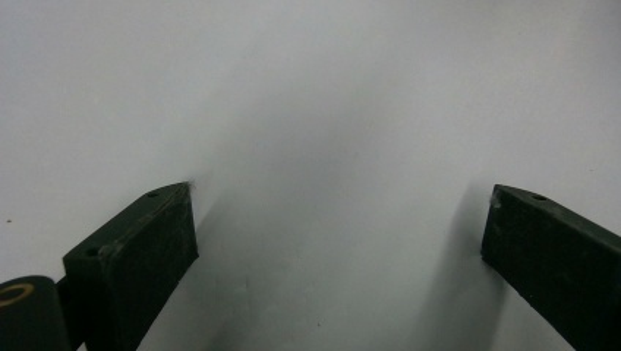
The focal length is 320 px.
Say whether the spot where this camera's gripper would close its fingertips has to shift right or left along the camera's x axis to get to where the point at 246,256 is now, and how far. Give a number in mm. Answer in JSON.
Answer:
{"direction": "left", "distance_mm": 29}

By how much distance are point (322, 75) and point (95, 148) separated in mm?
85

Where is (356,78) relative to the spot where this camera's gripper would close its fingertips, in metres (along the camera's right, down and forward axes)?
(0.008, -0.044, 0.006)

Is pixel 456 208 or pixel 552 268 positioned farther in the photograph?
pixel 456 208

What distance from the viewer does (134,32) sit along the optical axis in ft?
0.416

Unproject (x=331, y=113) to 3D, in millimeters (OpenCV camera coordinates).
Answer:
(8, -22, 114)

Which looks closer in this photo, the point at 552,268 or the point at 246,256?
the point at 552,268

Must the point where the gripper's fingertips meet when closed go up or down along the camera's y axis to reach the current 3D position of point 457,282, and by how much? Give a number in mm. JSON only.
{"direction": "down", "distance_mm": 25}

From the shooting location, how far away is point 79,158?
0.109 meters

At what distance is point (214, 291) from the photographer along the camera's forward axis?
94 mm

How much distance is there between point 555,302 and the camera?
0.068m

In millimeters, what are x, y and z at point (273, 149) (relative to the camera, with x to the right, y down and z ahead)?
(-13, -9, 109)

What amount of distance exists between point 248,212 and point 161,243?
3.5cm

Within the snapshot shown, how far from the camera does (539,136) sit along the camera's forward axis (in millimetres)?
111

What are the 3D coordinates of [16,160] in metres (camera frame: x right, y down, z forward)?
(-0.101, -0.005, 0.108)

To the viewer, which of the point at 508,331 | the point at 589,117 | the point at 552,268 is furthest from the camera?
the point at 589,117

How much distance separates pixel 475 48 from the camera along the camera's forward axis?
124mm

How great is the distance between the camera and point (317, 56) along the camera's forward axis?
0.122 meters

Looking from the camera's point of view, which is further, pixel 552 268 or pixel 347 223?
pixel 347 223

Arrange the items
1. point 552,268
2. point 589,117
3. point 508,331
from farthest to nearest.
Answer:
point 589,117, point 508,331, point 552,268

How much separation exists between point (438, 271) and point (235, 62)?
4.04 inches

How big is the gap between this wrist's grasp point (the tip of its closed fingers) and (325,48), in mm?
58

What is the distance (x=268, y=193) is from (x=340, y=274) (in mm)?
34

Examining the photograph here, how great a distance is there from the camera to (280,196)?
104 mm

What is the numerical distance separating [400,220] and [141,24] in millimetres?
127

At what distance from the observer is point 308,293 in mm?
94

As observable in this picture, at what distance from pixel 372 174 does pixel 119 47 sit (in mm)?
110
